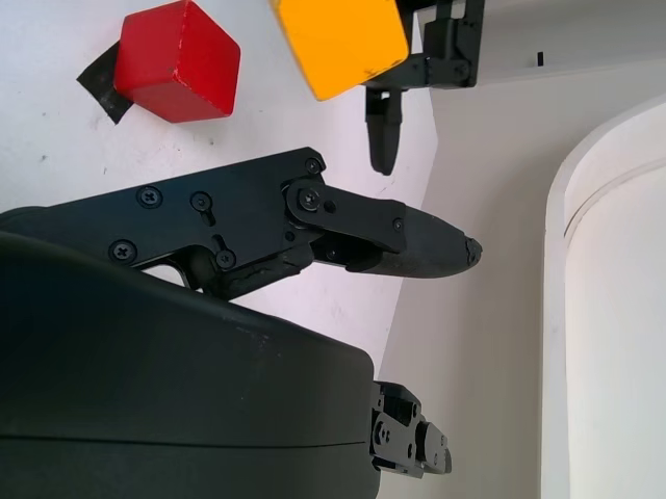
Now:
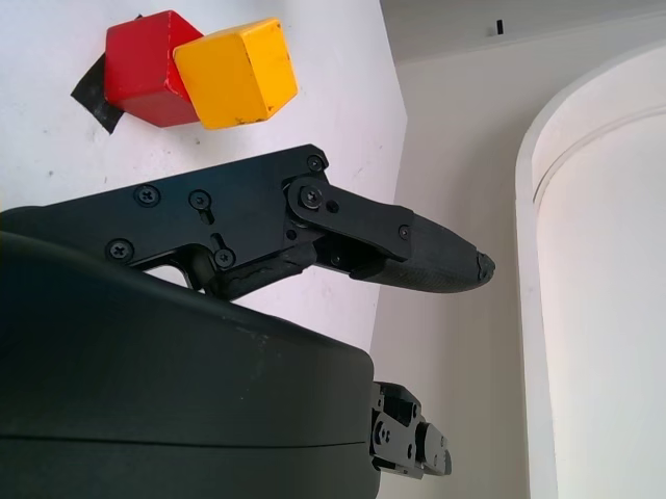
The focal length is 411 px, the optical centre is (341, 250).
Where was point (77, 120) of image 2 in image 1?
[81, 106]
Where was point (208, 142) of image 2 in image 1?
[223, 144]
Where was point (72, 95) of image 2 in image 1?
[78, 79]
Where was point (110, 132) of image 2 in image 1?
[116, 122]
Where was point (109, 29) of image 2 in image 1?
[127, 17]
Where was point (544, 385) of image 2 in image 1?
[563, 436]
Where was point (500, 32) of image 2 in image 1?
[540, 64]
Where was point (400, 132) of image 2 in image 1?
[429, 155]
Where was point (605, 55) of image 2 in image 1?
[651, 92]
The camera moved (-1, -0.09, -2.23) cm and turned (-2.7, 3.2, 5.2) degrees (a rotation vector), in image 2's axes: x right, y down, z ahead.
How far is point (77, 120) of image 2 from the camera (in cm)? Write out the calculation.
Match in image 1: (81, 106)
Lens distortion: small
With the camera's turn undone = (81, 106) rotated by (2.7, -3.2, -5.2) degrees = (29, 105)
Disparity in x = 29 - 77 = -48 px
Pixels from centre = 29 - 341 = -312 px
Depth = (focal length * move right - pixels from centre * move ahead) / disparity = (411 * (-1) - (-312) * (-2.23)) / (-48) = (-411 - 695.76) / (-48) = -1106.76 / (-48) = 23.1 cm
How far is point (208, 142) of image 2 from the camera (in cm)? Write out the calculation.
Match in image 1: (223, 144)
Lens distortion: small
With the camera's turn undone = (223, 144) rotated by (2.7, -3.2, -5.2) degrees = (186, 134)
Disparity in x = 186 - 208 = -22 px
Pixels from centre = 186 - 341 = -155 px
Depth = (focal length * move right - pixels from centre * move ahead) / disparity = (411 * (-1) - (-155) * (-2.23)) / (-22) = (-411 - 345.65) / (-22) = -756.65 / (-22) = 34.4 cm
